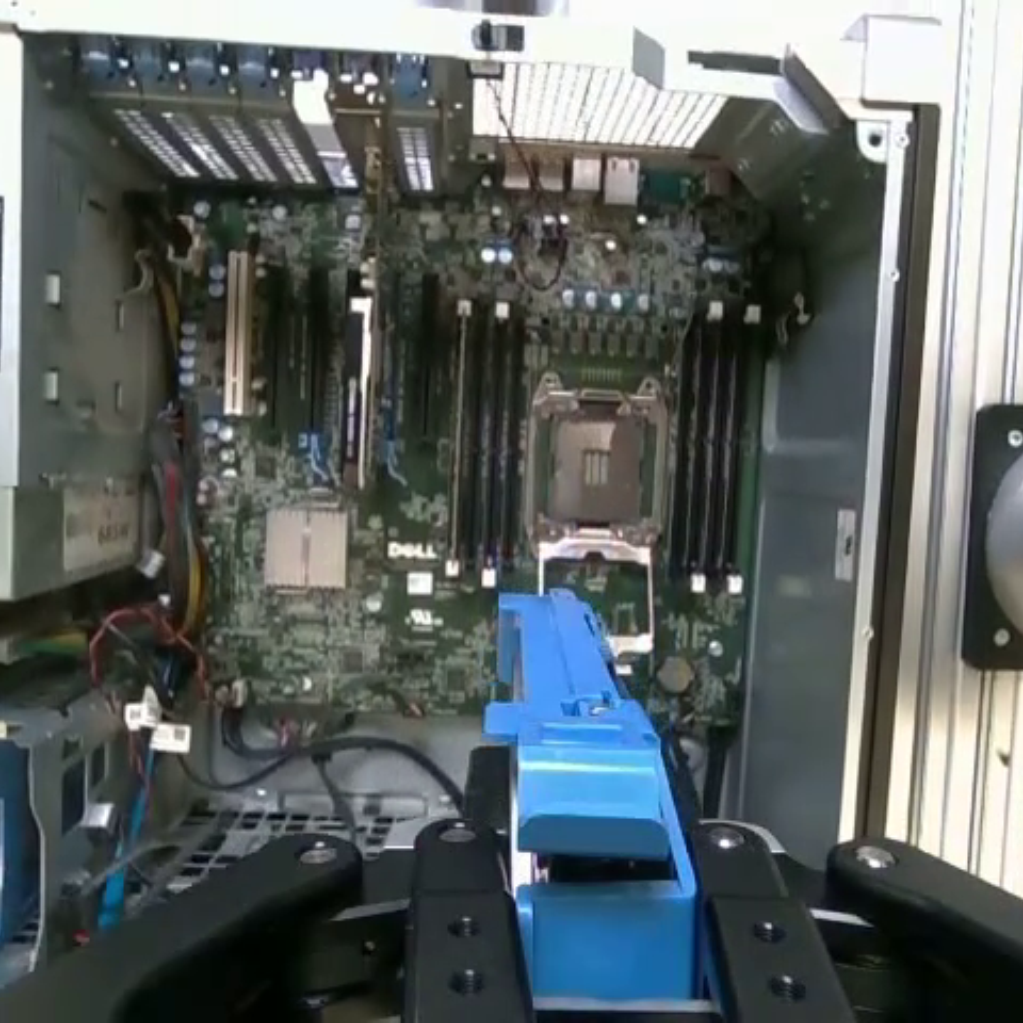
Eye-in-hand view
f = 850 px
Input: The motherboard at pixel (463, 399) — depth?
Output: Approximately 18.4 in.
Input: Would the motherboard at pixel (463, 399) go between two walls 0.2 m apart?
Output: No.
